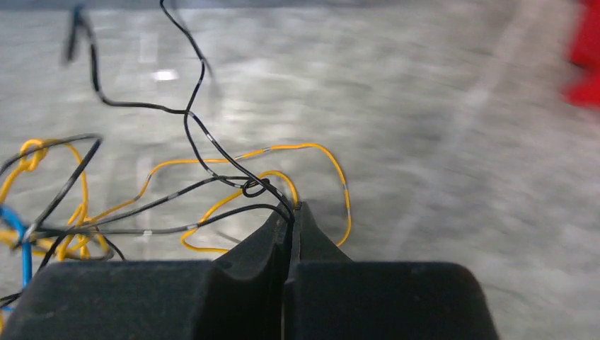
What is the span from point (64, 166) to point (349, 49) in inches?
6.24

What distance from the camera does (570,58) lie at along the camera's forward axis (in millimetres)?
138

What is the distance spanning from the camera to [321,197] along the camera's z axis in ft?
0.502

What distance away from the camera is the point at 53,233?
0.162m

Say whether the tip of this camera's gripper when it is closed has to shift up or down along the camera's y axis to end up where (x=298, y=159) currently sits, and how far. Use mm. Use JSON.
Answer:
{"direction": "up", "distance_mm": 23}

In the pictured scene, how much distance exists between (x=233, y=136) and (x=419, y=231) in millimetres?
104

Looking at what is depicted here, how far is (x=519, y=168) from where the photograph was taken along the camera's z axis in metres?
0.146

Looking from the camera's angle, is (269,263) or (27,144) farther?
(27,144)

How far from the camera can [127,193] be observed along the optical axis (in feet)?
0.521

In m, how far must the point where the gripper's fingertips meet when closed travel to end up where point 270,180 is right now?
0.018

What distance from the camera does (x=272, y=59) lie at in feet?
0.487

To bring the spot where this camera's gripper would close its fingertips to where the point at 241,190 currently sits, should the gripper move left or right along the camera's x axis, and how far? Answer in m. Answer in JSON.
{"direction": "left", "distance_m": 0.027}

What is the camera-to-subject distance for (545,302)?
0.498 feet

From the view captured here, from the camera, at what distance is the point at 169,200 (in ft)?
0.518

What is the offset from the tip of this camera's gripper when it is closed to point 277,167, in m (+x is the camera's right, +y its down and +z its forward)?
(-0.008, -0.019, 0.004)

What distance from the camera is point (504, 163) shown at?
0.147m

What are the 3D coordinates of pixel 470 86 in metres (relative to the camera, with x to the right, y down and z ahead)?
(0.078, -0.039, 0.144)

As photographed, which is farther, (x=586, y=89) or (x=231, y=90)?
(x=231, y=90)

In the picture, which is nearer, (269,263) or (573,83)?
(269,263)

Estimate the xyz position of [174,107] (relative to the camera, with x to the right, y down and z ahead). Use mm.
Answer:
(-66, -31, 153)

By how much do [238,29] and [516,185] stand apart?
15.4 centimetres

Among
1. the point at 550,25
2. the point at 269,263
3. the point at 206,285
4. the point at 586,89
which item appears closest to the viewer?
the point at 206,285

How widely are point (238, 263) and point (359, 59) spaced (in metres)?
0.112

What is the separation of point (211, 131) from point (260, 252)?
8.9cm

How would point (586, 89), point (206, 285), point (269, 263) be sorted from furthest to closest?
point (586, 89) → point (269, 263) → point (206, 285)

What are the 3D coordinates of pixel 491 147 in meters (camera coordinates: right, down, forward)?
(0.089, -0.010, 0.146)
